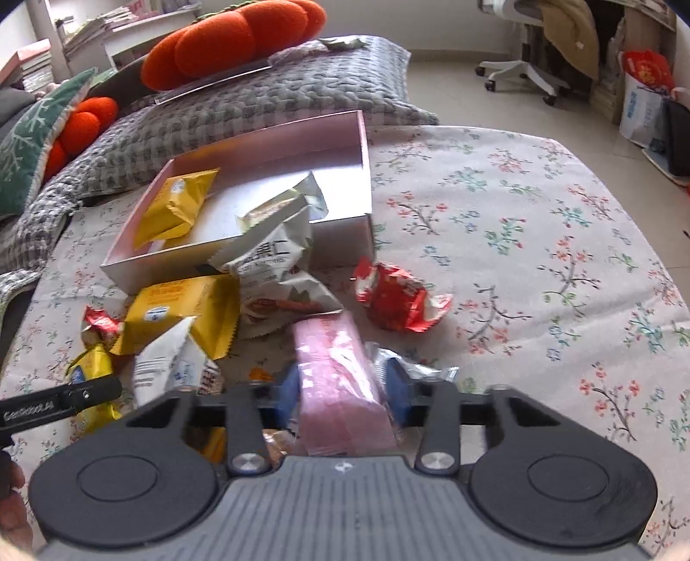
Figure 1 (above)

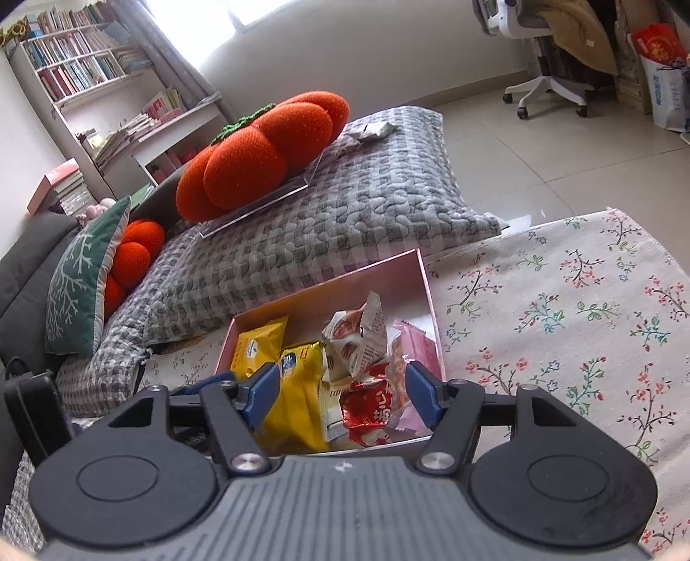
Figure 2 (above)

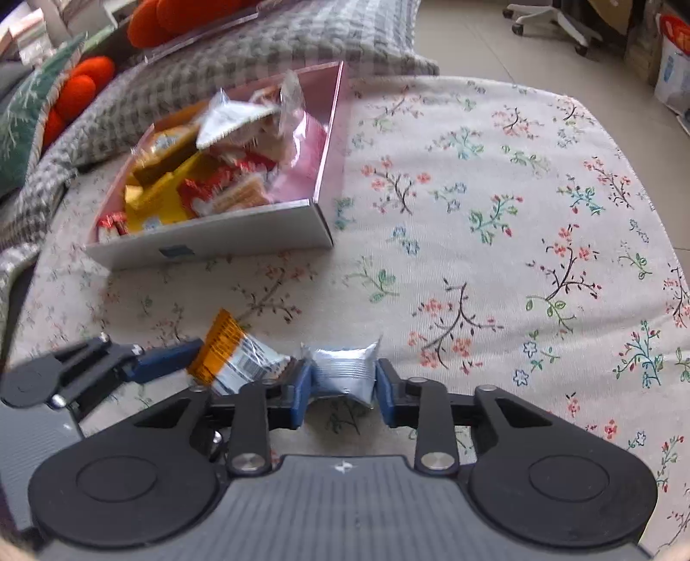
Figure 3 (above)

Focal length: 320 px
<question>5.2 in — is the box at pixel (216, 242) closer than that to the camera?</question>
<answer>No</answer>
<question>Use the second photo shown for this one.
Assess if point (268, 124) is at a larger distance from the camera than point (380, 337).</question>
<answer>Yes</answer>
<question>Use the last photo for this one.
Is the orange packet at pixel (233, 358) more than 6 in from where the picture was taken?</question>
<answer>Yes</answer>
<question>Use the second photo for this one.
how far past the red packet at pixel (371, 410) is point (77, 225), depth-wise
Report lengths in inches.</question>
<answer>24.4</answer>
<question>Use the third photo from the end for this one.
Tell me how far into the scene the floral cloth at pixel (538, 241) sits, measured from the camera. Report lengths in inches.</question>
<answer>8.9</answer>
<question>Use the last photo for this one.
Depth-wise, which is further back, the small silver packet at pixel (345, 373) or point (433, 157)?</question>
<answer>point (433, 157)</answer>
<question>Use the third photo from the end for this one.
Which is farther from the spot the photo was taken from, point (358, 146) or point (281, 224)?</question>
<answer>point (358, 146)</answer>
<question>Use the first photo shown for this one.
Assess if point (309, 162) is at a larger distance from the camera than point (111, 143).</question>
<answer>No</answer>
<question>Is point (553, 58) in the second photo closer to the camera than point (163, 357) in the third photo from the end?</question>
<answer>No</answer>
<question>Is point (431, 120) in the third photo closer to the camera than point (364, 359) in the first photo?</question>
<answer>No</answer>
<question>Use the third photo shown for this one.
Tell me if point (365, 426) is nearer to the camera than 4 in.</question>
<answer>No</answer>
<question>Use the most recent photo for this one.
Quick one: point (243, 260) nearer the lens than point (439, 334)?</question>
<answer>No</answer>
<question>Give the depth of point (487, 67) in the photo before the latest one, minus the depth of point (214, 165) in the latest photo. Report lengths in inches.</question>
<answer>52.3</answer>
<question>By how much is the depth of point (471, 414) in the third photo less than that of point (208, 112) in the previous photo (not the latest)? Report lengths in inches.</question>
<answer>61.8</answer>
